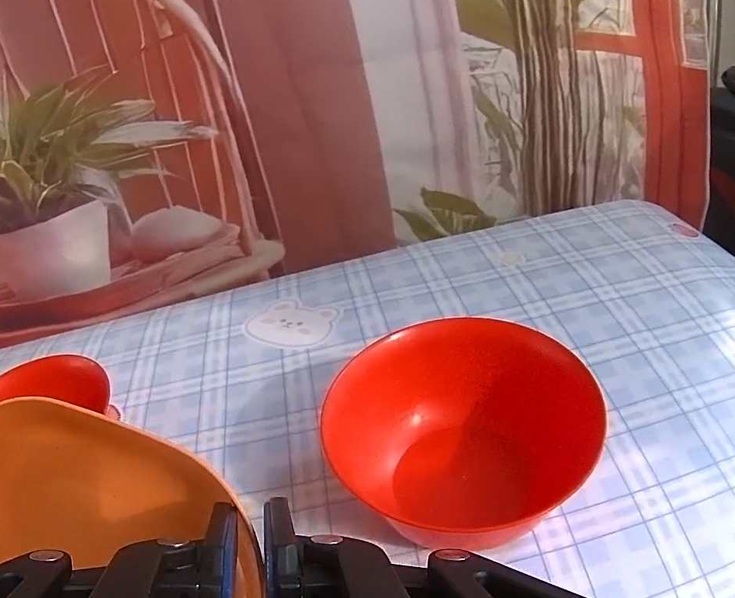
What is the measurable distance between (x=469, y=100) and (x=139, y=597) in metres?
0.52

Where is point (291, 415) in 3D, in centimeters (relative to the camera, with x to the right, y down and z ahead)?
(-4.1, 6.4, 31.2)

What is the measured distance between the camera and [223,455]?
292 millimetres

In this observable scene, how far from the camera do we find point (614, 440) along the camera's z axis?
0.26 metres

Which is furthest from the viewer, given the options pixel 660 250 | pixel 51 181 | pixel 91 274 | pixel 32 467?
pixel 91 274

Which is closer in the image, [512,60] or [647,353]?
[647,353]

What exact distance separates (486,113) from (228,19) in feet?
0.80

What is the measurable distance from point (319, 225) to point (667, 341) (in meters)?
0.35

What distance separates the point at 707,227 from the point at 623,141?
10.89 inches

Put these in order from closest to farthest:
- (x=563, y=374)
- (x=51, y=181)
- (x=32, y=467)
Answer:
(x=32, y=467), (x=563, y=374), (x=51, y=181)

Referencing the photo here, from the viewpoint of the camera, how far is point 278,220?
1.817 feet

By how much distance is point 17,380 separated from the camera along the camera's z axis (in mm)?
300

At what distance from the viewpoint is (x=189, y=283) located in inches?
21.90

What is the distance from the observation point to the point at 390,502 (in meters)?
0.25

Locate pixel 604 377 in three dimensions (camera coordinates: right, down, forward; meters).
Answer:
(0.133, 0.039, 0.301)

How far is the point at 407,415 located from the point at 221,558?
18.9 centimetres

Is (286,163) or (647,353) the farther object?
(286,163)

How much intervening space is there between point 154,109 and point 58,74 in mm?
90

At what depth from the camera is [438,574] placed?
0.273ft

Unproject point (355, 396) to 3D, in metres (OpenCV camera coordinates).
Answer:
(-0.005, 0.043, 0.255)

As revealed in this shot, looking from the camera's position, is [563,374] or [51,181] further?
[51,181]

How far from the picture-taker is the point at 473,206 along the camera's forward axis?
1.894ft

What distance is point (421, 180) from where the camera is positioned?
1.818ft
